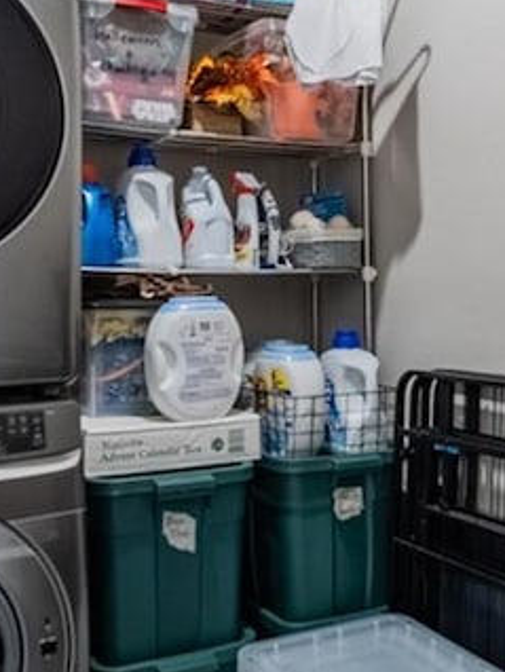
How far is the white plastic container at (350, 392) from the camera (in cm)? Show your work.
Opposite edges: (347, 329), (358, 454)
Actual size: about 30.1 cm
Apparent size = sqrt((358 - 347)^2 + (454 - 329)^2) = 125 px
Focal length: about 860 px
Distance = focal length * actual size / apparent size = 860 * 30.1 / 125 = 207.1 cm
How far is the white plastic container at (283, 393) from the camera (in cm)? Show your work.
Opposite edges: (281, 340), (298, 460)
Actual size: about 28.6 cm
Apparent size = sqrt((298 - 281)^2 + (460 - 340)^2) = 121 px
Distance = focal length * actual size / apparent size = 860 * 28.6 / 121 = 203.3 cm
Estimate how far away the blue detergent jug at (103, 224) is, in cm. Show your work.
Opposite edges: (87, 166), (87, 268)
Actual size: about 24.2 cm
Apparent size = 268 - 166 = 102 px
Distance = focal length * actual size / apparent size = 860 * 24.2 / 102 = 204.0 cm
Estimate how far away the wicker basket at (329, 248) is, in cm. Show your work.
Opposite edges: (286, 252), (361, 250)
Actual size: about 20.3 cm
Apparent size = sqrt((361 - 286)^2 + (252 - 250)^2) = 75 px
Distance = focal length * actual size / apparent size = 860 * 20.3 / 75 = 232.8 cm
